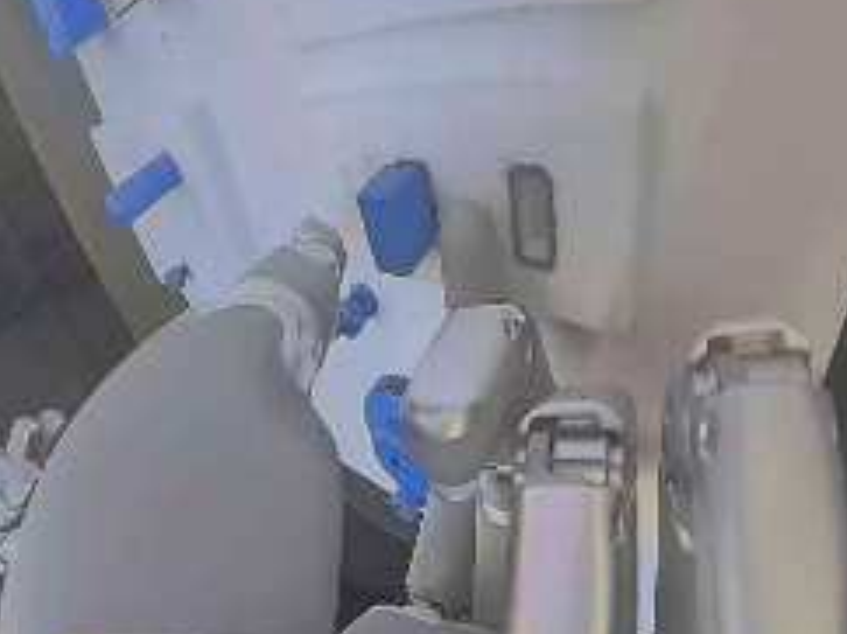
Question: If the small blue block at (400, 215) had been mistakenly moved to exactly where the blue cylinder at (155, 180) is, which way would it need to go back in the image, right or left? Format: JSON
Answer: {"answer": "right"}

Question: If a flashlight at the small blue block at (400, 215) were aimed straight at the blue cylinder at (155, 180), which way across the photo would its beam point, right or left? Format: JSON
Answer: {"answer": "left"}

